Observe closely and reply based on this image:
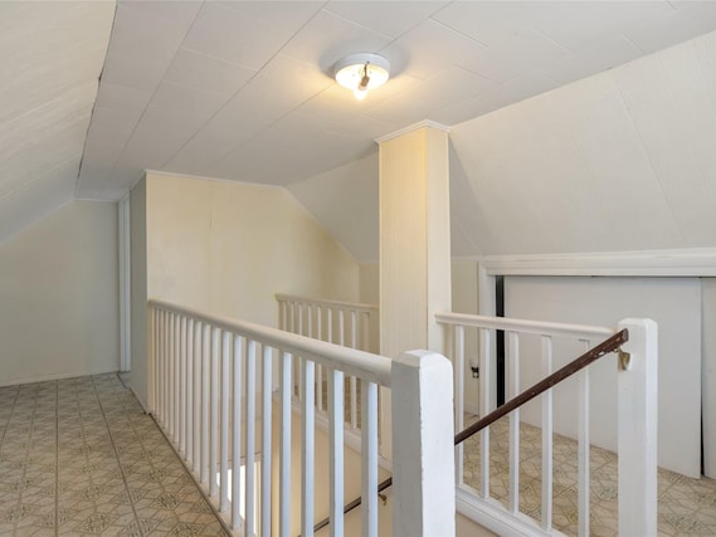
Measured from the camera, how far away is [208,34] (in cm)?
150

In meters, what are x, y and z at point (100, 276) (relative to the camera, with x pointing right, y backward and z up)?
(-3.01, -4.54, -0.09)

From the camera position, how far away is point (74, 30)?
131 cm

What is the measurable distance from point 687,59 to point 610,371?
1.99 metres

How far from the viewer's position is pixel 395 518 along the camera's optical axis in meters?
0.85

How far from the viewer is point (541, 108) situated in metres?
2.20

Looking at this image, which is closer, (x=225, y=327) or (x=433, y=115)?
(x=225, y=327)

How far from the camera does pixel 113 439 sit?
2.74 m

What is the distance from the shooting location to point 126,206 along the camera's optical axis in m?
4.52

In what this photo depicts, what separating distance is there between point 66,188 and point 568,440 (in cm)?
476

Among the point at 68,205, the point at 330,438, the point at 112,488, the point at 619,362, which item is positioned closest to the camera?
the point at 330,438

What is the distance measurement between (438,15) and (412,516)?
1535 mm

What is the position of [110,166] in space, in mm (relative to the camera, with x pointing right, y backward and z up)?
(-2020, -3179, 829)

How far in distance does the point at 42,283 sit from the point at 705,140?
5.58 metres

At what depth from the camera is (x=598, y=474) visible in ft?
8.36

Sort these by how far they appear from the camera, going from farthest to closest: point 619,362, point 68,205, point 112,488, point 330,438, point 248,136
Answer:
point 68,205, point 248,136, point 112,488, point 619,362, point 330,438

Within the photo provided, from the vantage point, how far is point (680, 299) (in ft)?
8.40

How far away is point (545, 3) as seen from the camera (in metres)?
1.39

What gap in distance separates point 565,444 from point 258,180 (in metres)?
3.35

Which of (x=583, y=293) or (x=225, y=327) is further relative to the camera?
(x=583, y=293)

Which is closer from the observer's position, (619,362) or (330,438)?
(330,438)

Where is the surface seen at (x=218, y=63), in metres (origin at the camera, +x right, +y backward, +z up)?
(-0.61, -1.71, 0.89)

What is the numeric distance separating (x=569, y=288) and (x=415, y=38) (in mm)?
2266
